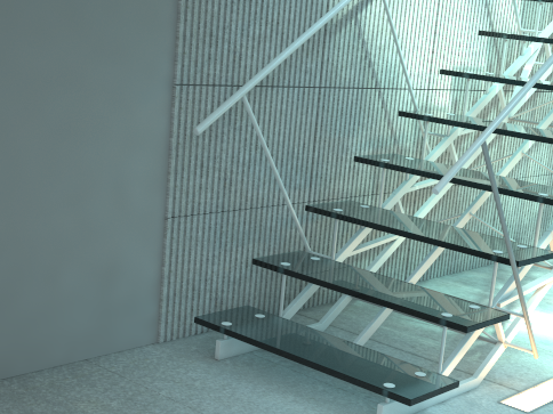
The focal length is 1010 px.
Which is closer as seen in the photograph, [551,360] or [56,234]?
[56,234]

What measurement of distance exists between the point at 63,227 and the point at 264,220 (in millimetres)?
792

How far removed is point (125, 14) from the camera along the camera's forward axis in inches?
114

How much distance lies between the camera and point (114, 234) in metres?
3.01

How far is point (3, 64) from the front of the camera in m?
2.65

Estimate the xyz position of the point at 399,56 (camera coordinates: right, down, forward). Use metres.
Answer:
(0.44, -0.54, 3.67)

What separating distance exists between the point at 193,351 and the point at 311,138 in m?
0.87

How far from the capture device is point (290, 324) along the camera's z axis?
3146mm

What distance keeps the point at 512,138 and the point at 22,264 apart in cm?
252

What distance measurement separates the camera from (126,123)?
296 centimetres

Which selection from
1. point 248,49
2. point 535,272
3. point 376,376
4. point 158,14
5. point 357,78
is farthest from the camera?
point 535,272

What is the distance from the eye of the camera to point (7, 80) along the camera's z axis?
8.74ft

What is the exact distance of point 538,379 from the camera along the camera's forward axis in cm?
315

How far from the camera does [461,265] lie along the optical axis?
4.45 m

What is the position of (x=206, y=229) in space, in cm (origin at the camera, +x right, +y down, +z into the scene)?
(-22, 7, 326)

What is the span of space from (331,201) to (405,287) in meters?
0.70

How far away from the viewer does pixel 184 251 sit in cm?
321

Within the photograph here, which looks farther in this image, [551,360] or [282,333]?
[551,360]

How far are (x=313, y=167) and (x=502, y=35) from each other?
3.18ft

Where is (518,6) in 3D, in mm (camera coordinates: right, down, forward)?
(1046, -871, 4362)

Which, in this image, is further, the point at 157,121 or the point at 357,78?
the point at 357,78

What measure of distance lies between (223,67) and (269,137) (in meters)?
0.32

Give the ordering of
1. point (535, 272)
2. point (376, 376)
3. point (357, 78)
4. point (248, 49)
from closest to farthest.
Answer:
point (376, 376)
point (248, 49)
point (357, 78)
point (535, 272)
